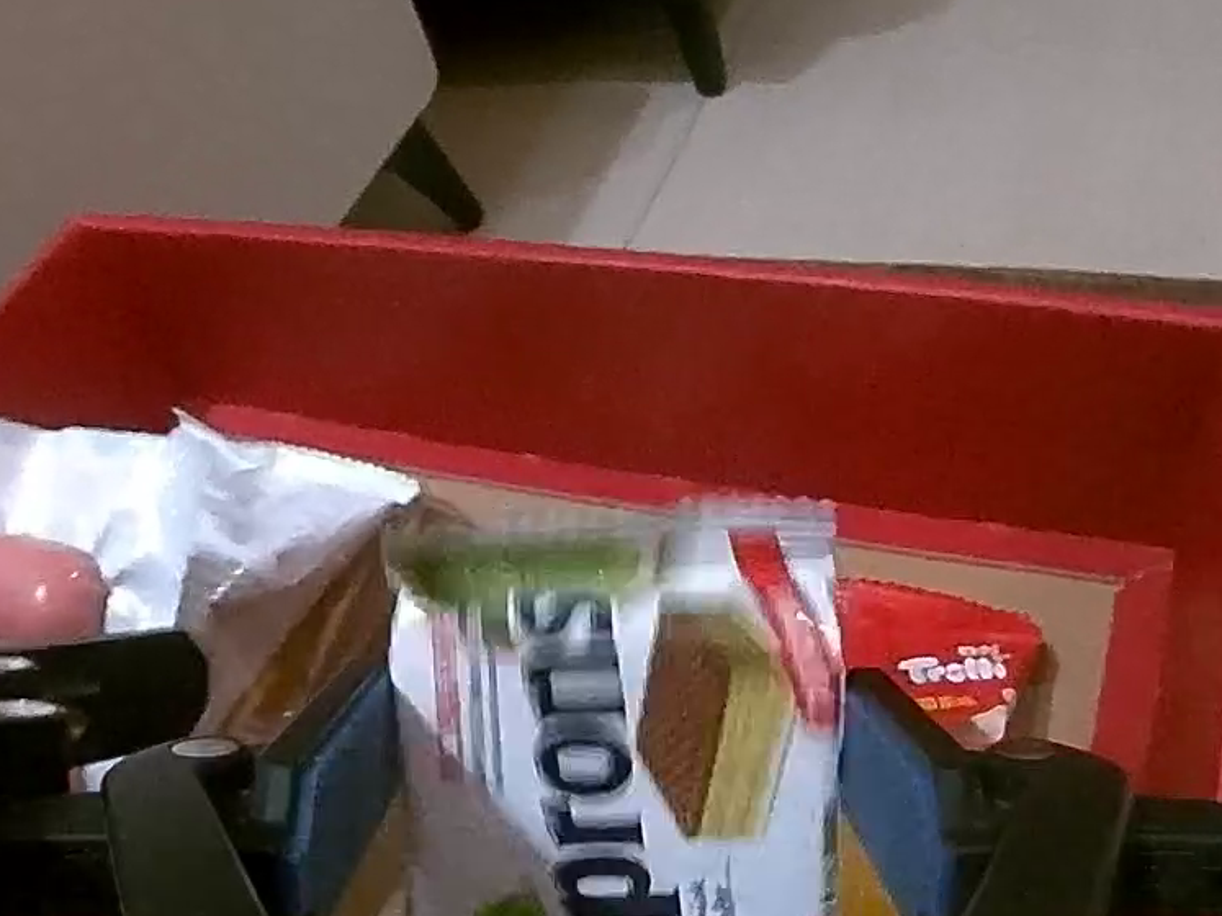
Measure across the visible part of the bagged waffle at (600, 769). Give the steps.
Actual span ≈ 4.5 cm
Opposite edges: (406, 773), (837, 765)
Span in pixels = √((837 - 406)² + (773 - 765)²) = 431 px
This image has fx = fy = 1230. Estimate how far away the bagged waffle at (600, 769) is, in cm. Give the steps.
Depth = focal length × actual span / span in pixels = 1230 × 4.5 / 431 = 12.8 cm
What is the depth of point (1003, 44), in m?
0.850
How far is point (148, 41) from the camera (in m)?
0.517
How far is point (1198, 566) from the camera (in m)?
0.197
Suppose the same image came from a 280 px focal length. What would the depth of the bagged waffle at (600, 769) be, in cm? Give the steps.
Depth = focal length × actual span / span in pixels = 280 × 4.5 / 431 = 2.9 cm
